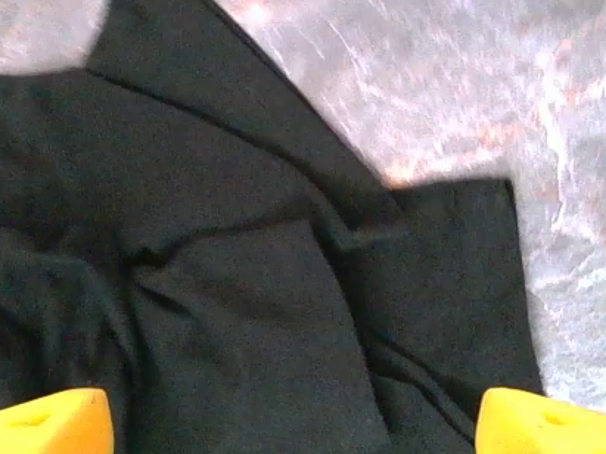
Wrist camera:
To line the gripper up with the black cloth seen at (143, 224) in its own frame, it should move 3 in to the left and 2 in down.
